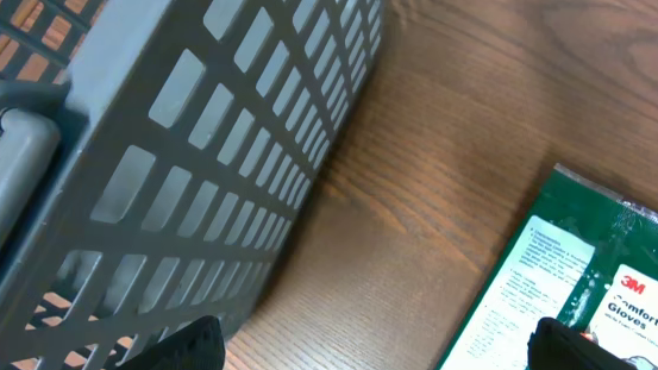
depth at the green glove package at (603, 268): 28 centimeters
lateral correction for the green glove package at (603, 268): Right by 17 centimeters
